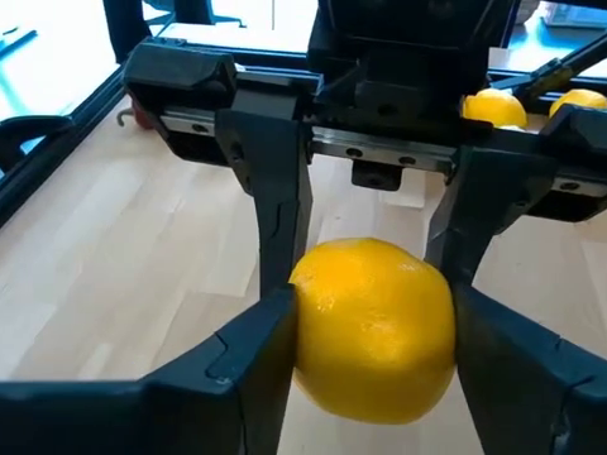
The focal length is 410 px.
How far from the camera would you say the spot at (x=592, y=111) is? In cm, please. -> Somewhere near 12.1 cm.
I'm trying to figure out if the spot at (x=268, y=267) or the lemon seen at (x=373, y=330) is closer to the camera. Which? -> The lemon seen at (x=373, y=330), by the look of it.
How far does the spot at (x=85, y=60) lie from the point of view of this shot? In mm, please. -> Close to 2412 mm.
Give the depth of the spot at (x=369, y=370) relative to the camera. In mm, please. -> It's about 88 mm away.
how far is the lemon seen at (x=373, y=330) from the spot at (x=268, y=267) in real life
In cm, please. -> Approximately 5.4 cm.
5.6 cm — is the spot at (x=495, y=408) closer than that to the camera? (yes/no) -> no
